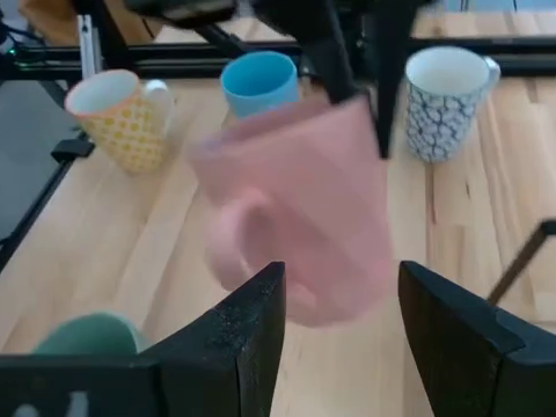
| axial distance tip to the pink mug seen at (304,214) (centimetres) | 4 |
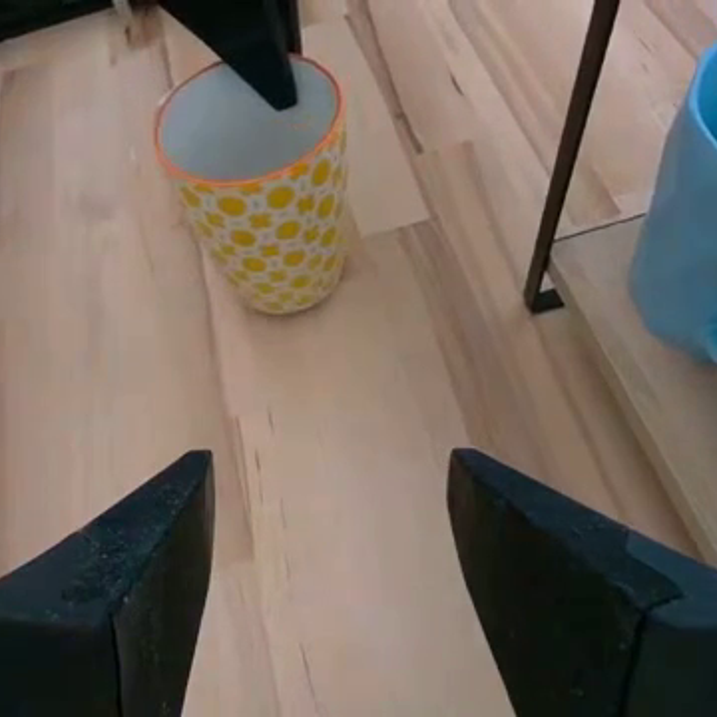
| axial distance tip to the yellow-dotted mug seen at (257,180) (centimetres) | 18 |
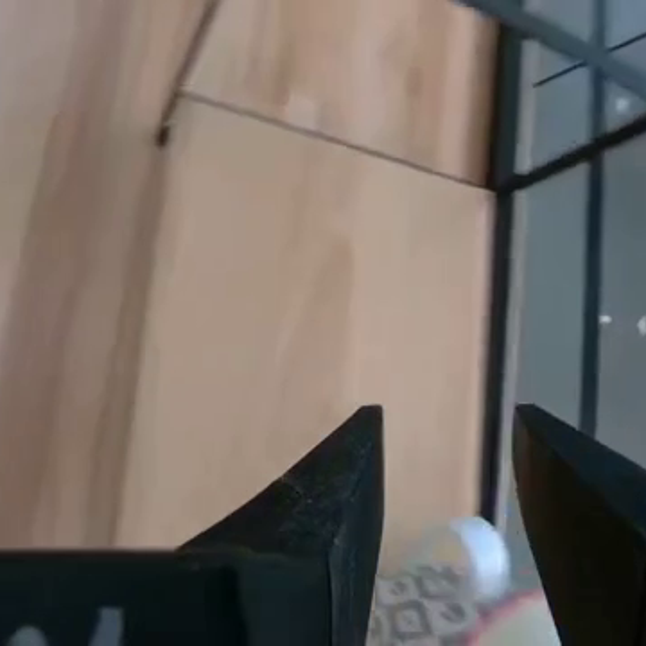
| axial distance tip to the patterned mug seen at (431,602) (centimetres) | 9 |
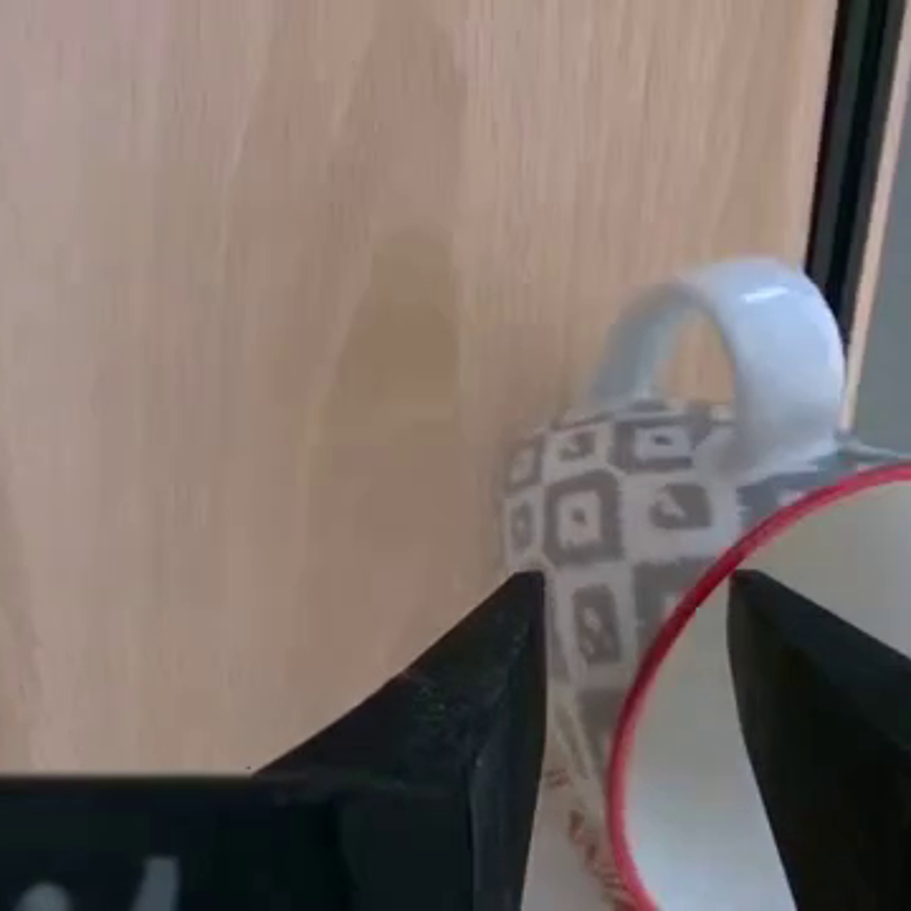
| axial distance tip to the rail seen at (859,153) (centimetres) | 16 |
